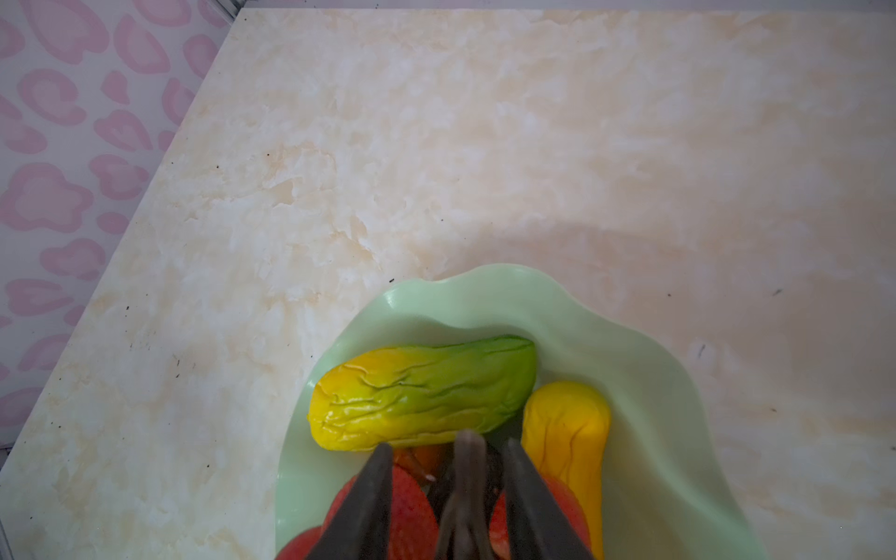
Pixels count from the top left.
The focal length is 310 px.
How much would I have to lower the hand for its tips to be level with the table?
To bring its tips level with the table, the hand must descend 123 mm.
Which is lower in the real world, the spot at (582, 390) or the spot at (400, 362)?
Of the spot at (582, 390) and the spot at (400, 362), the spot at (582, 390) is lower.
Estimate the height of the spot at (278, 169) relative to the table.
Measured up from the table, the spot at (278, 169) is at 0 mm.
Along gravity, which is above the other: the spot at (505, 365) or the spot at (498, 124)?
Of the spot at (505, 365) and the spot at (498, 124), the spot at (505, 365) is higher.
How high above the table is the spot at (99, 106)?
The spot at (99, 106) is 51 mm above the table.
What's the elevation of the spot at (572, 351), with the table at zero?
Measured up from the table, the spot at (572, 351) is at 40 mm.
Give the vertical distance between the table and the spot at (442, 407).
The spot at (442, 407) is 63 mm above the table.
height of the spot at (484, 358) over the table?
Measured up from the table, the spot at (484, 358) is at 54 mm.
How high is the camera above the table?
The camera is 220 mm above the table.
